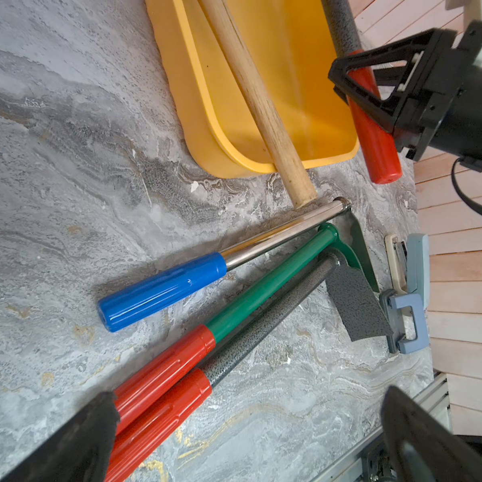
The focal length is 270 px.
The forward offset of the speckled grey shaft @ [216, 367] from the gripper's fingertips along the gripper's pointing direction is 11 centimetres.
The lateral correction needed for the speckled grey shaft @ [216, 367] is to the left.
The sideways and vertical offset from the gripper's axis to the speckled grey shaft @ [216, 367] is 3 centimetres to the left and 11 centimetres down.
